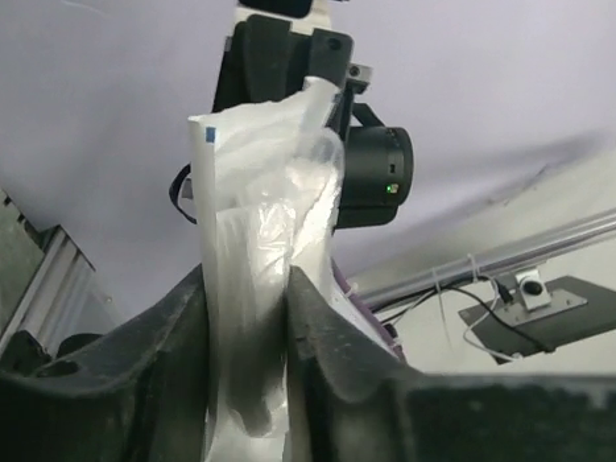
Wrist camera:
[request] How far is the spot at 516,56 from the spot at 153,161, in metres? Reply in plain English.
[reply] Best guess: 0.487m.
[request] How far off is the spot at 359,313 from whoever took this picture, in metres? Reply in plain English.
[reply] 0.472m from the camera.
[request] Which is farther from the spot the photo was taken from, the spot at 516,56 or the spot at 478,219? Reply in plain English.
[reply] Looks like the spot at 478,219.
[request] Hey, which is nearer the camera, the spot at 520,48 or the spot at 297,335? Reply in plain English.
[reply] The spot at 297,335 sits closer.
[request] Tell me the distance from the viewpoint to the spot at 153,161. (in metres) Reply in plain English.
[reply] About 0.679m.
